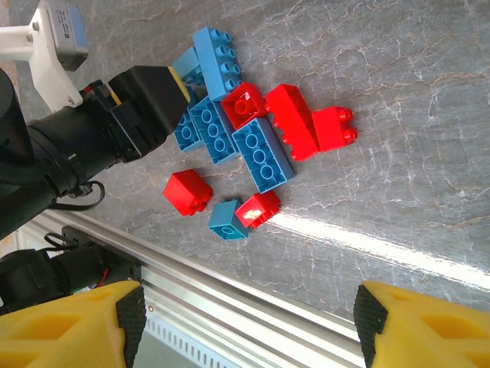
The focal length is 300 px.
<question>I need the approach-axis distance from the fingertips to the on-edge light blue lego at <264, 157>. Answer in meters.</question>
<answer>The approach depth from the fingertips to the on-edge light blue lego at <264, 157> is about 0.187 m.</answer>
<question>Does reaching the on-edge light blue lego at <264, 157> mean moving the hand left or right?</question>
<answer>With respect to the fingers, the on-edge light blue lego at <264, 157> is located on the right.</answer>
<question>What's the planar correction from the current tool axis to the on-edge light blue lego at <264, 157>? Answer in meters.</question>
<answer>The in-plane displacement from the gripper axis to the on-edge light blue lego at <264, 157> amounts to 0.014 m to the right and 0.028 m down.</answer>
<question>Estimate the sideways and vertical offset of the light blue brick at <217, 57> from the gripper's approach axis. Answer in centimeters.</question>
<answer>Aligning the claw with the light blue brick at <217, 57> in the end effector's frame takes 2.9 cm to the left and 5.5 cm up.</answer>
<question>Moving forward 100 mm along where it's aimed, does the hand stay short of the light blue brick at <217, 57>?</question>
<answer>yep</answer>
